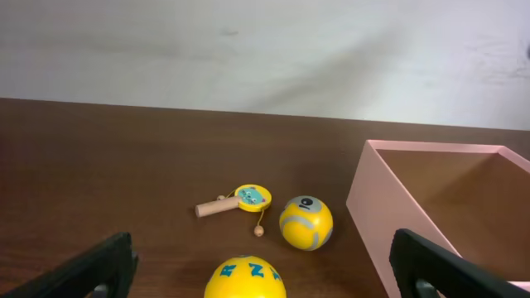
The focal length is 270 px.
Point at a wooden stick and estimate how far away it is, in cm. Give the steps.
Pixel: (209, 208)
Opposite edges: (195, 212), (238, 200)
Span in pixels = √((238 − 195)² + (212 − 200)²) = 45 px
Real span ≈ 5.5 cm
Depth = focal length × real span / span in pixels = 270 × 5.5 / 45 = 33.0 cm
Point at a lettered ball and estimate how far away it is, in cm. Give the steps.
Pixel: (306, 219)
Opposite edges: (284, 210), (330, 235)
Span in pixels = √((330 − 284)² + (235 − 210)²) = 52 px
Real span ≈ 5.4 cm
Depth = focal length × real span / span in pixels = 270 × 5.4 / 52 = 28.0 cm
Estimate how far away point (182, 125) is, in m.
0.534
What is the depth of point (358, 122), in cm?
62.6
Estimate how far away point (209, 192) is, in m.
0.371
